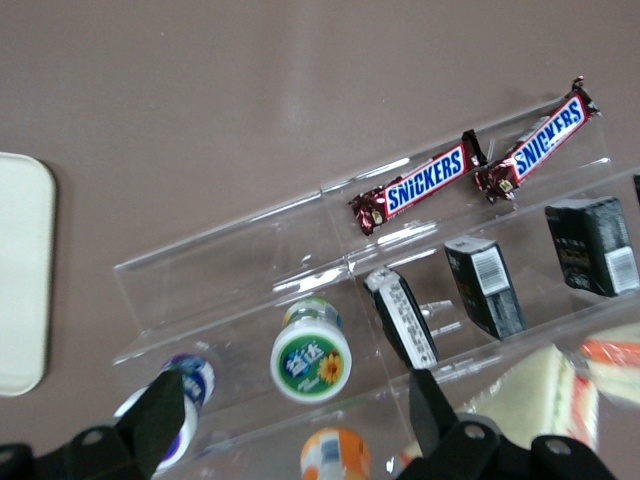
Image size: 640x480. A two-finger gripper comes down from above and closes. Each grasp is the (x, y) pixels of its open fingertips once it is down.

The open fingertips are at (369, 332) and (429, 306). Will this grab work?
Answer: Yes

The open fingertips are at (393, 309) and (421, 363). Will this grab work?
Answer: No

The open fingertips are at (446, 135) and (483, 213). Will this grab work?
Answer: Yes

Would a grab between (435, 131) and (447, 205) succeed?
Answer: Yes

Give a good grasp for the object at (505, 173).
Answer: [[454, 130], [489, 210]]

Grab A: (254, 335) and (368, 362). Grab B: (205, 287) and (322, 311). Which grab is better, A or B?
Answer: A

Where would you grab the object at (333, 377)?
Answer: [[262, 344], [361, 352]]

